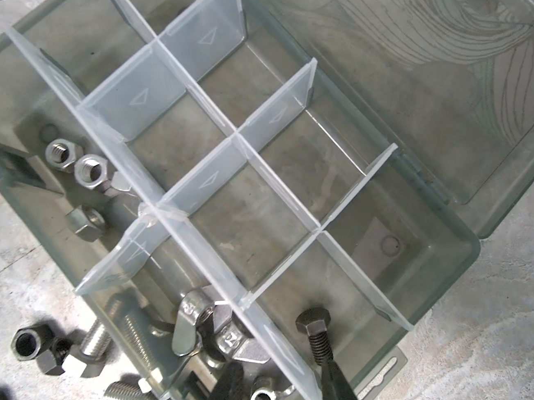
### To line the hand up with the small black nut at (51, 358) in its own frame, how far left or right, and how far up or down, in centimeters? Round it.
Left 15 cm / down 7 cm.

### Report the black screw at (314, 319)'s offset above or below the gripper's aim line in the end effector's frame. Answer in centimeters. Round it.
Down 5 cm.

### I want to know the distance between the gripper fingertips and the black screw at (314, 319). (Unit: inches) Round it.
4 in.

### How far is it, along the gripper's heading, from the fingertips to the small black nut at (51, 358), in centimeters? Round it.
6 cm.

